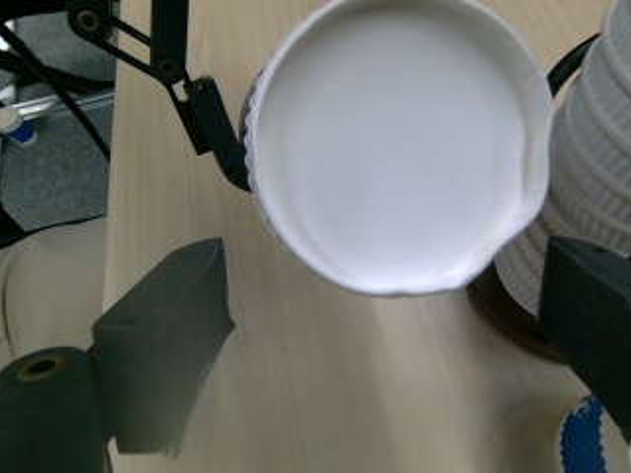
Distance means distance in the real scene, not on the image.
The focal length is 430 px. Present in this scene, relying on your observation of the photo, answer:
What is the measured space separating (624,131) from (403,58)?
9.4 cm

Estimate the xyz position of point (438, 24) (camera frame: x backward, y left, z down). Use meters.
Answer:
(-0.063, -0.019, -0.032)

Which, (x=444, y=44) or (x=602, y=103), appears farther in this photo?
(x=602, y=103)

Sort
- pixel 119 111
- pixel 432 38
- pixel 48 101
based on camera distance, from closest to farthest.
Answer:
pixel 432 38 → pixel 119 111 → pixel 48 101

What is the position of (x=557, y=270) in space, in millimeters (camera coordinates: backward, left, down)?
(-105, -62, 9)

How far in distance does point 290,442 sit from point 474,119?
7.79 inches

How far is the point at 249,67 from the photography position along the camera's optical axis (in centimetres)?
35.6

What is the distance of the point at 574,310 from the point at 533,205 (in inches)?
1.84

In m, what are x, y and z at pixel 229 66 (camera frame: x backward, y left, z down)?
(-0.360, 0.070, -0.142)

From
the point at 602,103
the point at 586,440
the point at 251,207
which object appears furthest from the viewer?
the point at 251,207

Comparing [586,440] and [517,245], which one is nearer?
[586,440]

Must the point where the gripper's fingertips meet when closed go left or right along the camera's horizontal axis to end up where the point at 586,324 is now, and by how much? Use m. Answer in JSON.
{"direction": "right", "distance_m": 0.046}

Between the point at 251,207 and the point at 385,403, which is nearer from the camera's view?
the point at 385,403

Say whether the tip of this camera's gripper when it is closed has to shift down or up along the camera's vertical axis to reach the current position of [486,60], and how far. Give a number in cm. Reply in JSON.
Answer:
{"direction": "up", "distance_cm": 3.4}

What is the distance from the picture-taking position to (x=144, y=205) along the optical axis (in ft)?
0.986

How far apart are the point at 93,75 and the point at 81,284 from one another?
1.271 m

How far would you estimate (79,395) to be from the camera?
2.78 inches

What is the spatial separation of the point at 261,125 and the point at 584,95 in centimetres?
12.2

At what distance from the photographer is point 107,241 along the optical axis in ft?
0.953

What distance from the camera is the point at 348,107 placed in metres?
0.066

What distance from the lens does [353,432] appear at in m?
0.216

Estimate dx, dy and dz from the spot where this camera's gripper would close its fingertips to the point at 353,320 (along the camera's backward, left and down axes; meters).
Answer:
(-0.131, -0.005, 0.041)

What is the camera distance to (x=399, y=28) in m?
0.063

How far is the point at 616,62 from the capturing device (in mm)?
116

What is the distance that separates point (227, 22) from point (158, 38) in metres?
0.311

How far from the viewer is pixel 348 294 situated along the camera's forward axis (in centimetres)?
25.1

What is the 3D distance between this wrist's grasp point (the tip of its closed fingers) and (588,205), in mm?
86
